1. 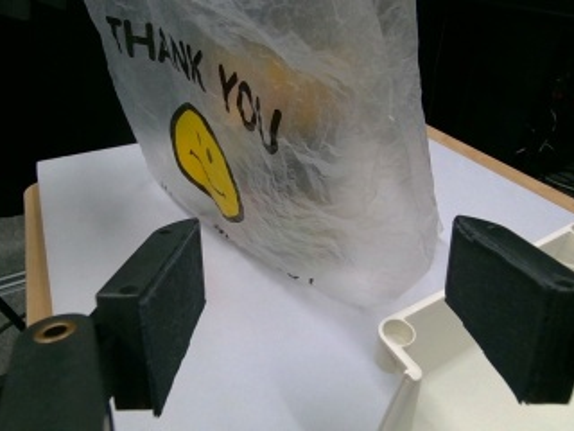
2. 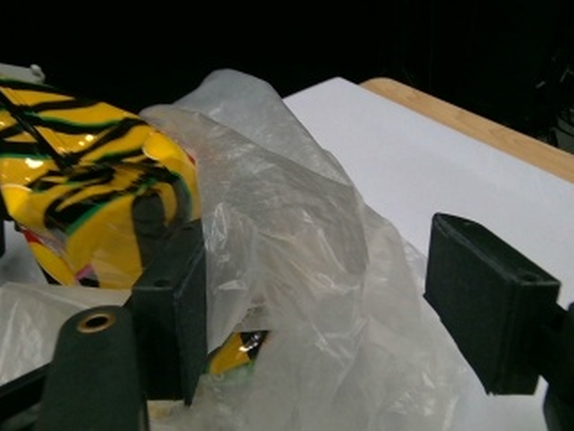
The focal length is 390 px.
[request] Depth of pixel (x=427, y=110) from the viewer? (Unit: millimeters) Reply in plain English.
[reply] About 476 millimeters.
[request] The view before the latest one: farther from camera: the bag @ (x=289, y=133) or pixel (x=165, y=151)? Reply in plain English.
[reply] Pixel (x=165, y=151) is farther.
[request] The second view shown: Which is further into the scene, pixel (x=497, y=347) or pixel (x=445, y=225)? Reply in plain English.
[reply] It's pixel (x=445, y=225).
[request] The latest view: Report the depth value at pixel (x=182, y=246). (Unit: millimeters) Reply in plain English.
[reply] I'd estimate 83 millimeters.
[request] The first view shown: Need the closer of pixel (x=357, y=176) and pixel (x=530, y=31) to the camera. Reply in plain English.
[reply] Pixel (x=357, y=176) is in front.
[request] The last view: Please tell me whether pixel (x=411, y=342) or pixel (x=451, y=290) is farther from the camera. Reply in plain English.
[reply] My answer is pixel (x=411, y=342).
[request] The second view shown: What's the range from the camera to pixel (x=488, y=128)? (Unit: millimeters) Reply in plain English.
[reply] Looks like 435 millimeters.
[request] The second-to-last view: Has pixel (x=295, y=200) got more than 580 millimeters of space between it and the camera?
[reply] No
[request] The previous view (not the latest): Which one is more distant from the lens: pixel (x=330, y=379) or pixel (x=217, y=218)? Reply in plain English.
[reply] It's pixel (x=217, y=218).
